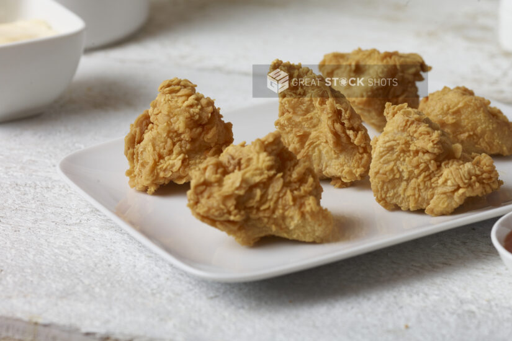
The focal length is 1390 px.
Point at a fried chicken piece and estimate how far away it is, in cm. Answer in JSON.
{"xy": [260, 193], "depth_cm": 57.8}
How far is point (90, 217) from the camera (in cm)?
64.6
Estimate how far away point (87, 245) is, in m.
0.62
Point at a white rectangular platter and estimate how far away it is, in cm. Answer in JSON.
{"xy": [346, 204], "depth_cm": 62.1}
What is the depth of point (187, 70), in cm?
84.0
